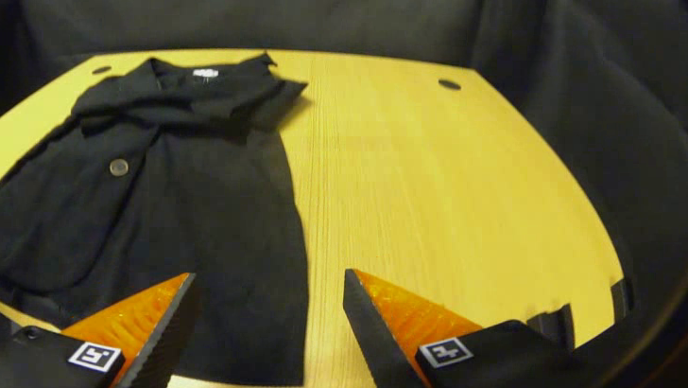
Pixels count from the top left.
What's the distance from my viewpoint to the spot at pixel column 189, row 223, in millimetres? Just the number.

244

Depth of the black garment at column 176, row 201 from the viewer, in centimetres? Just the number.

26

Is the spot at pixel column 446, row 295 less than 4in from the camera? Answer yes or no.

No

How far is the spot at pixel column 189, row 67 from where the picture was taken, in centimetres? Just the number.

53

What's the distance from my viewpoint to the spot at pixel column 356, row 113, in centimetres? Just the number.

45

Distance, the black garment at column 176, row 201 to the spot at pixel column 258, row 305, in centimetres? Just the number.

14

